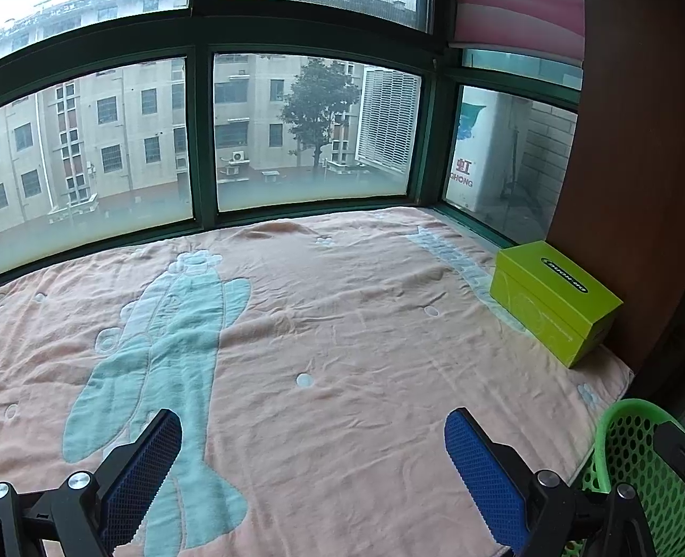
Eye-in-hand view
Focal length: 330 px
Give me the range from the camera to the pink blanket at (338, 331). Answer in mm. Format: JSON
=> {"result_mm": 427}
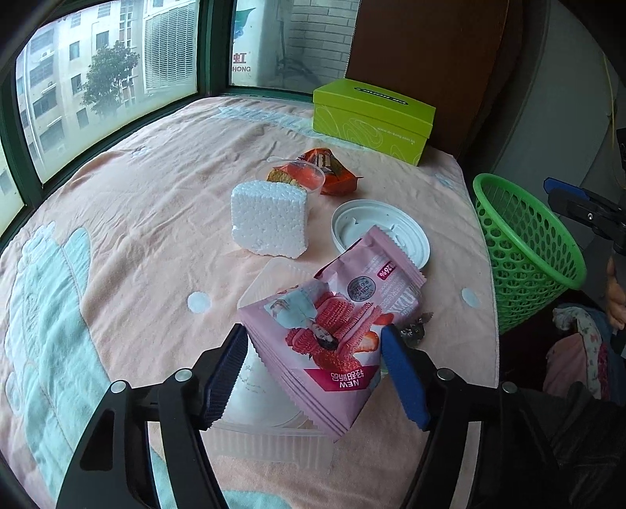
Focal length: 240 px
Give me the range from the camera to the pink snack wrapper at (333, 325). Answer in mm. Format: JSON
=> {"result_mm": 119}
